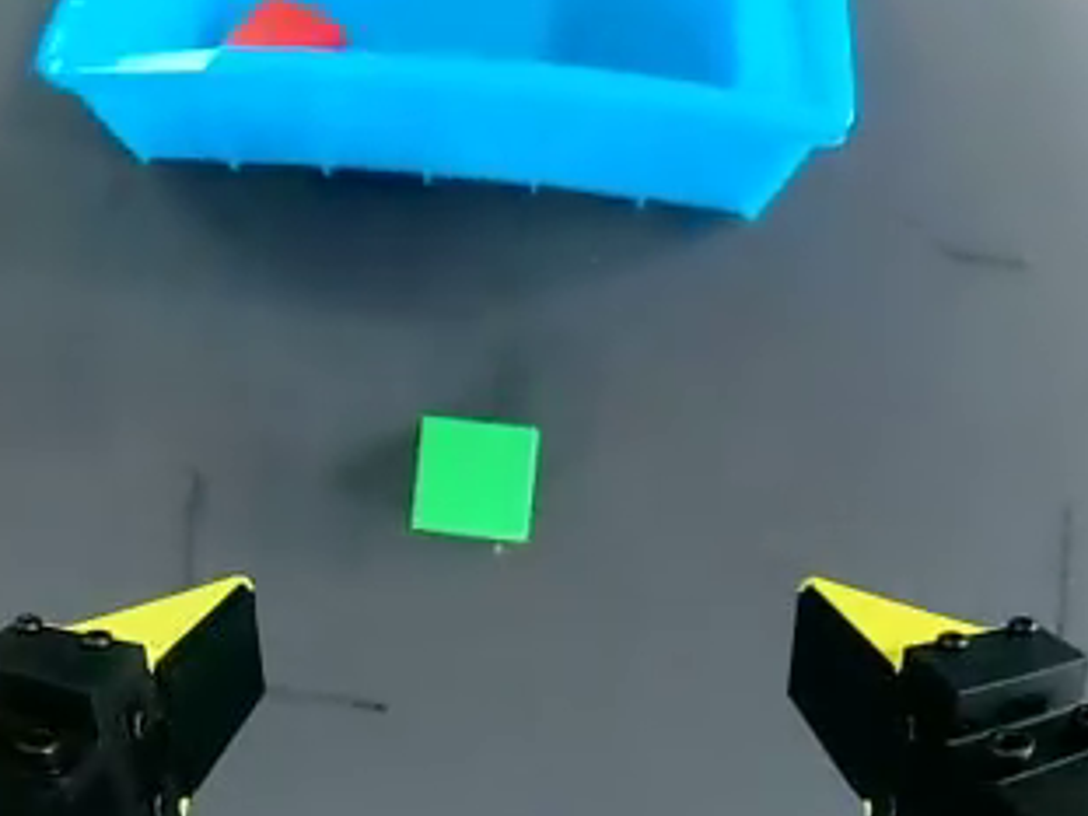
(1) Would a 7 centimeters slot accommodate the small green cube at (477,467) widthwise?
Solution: Yes
